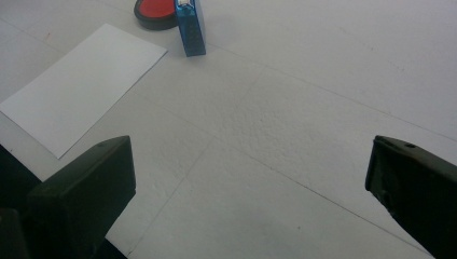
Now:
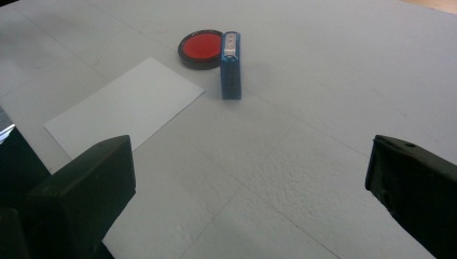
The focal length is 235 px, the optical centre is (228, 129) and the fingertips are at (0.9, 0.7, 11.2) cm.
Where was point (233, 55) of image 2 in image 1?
[188, 3]
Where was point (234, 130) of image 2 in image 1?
[201, 85]
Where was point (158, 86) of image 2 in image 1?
[118, 52]
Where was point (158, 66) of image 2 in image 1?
[115, 31]
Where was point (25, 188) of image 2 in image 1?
out of view
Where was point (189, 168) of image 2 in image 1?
[158, 129]
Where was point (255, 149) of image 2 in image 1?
[225, 101]
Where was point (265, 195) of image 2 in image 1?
[238, 144]
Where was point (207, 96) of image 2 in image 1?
[170, 56]
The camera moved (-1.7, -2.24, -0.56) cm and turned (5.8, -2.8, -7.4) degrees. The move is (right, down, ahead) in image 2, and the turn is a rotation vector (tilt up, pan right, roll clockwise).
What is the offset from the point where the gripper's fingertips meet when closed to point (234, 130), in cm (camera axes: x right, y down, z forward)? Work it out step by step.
Same point in image 1: (201, 85)
Lens distortion: small
Corrected for the turn = (201, 85) rotated by (-5.8, 2.8, 7.4) degrees = (217, 107)
Parallax in y = 107 - 130 = -23 px
Pixels from centre = 107 - 129 = -22 px
Depth = (focal length * move down - pixels from centre * move ahead) / parallax = (235 * (-2.24) - (-22) * (-0.56)) / (-23) = (-526.4 - 12.32) / (-23) = -538.72 / (-23) = 23.4 cm
Right of the camera = (x - centre x) * depth / focal length = (234 - 228) * 23.4 / 235 = 0.6 cm
Down from the camera = (y - centre y) * depth / focal length = (130 - 129) * 23.4 / 235 = 0.1 cm
From the fingertips = (right, down, depth) - fingertips = (0.6, 0.1, 23.4) - (0.9, 0.7, 11.2) = (-0.3, -0.6, 12.2) cm
Would closing now pinch that exact spot? no
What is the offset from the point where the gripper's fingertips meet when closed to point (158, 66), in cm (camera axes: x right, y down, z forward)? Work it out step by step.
Same point in image 1: (115, 31)
Lens distortion: small
Corrected for the turn = (115, 31) rotated by (-5.8, 2.8, 7.4) degrees = (144, 47)
Parallax in y = 47 - 66 = -19 px
Pixels from centre = 47 - 129 = -82 px
Depth = (focal length * move down - pixels from centre * move ahead) / parallax = (235 * (-2.24) - (-82) * (-0.56)) / (-19) = (-526.4 - 45.92) / (-19) = -572.32 / (-19) = 30.1 cm
Right of the camera = (x - centre x) * depth / focal length = (158 - 228) * 30.1 / 235 = -9.0 cm
Down from the camera = (y - centre y) * depth / focal length = (66 - 129) * 30.1 / 235 = -8.1 cm
From the fingertips = (right, down, depth) - fingertips = (-9.0, -8.1, 30.1) - (0.9, 0.7, 11.2) = (-9.9, -8.8, 18.9) cm
Would closing now pinch that exact spot? no
